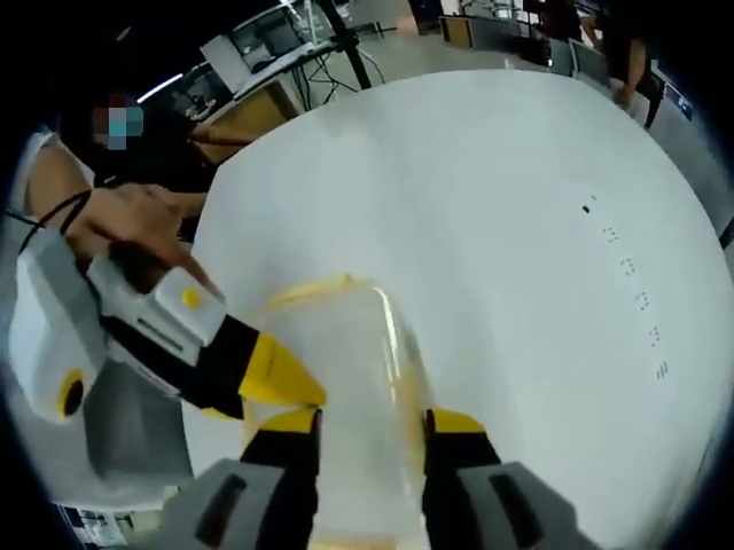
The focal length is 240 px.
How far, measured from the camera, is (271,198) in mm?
325

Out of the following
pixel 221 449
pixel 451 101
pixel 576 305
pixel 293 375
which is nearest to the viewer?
pixel 293 375

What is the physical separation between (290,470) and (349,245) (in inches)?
8.54

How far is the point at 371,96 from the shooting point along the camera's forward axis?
1.262 feet

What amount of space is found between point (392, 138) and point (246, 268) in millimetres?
276

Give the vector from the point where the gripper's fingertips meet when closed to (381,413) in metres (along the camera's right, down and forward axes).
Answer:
(-0.001, 0.043, 0.051)

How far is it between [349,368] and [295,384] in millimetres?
105

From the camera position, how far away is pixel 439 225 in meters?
0.224

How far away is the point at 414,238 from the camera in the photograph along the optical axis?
0.227m

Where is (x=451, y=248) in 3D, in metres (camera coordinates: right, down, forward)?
(0.076, -0.042, 0.212)

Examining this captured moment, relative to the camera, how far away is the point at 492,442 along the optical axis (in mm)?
144

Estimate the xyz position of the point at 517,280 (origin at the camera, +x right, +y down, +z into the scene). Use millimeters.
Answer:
(130, -11, 183)

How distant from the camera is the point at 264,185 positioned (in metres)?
0.350

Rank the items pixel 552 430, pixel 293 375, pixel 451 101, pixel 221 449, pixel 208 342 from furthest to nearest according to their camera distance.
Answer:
pixel 451 101, pixel 221 449, pixel 552 430, pixel 293 375, pixel 208 342

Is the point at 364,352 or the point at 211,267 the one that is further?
the point at 211,267

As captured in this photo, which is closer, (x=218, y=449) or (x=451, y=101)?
(x=218, y=449)

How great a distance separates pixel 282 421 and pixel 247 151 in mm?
597

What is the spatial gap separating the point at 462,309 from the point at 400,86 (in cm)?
50.0

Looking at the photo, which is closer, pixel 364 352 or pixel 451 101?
pixel 364 352

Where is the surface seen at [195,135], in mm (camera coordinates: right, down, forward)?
(-742, -673, 661)

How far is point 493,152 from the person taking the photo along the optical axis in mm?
239

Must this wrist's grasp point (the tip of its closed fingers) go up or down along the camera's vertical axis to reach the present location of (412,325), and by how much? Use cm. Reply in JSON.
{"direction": "up", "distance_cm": 2.8}

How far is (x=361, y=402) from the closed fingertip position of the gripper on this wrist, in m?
0.072

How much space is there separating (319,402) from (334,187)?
0.262 meters

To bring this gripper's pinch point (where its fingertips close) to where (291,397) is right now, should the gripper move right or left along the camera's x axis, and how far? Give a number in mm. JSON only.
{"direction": "left", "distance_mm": 46}

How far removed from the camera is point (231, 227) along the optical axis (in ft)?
1.100

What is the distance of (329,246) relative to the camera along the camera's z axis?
25.3 cm
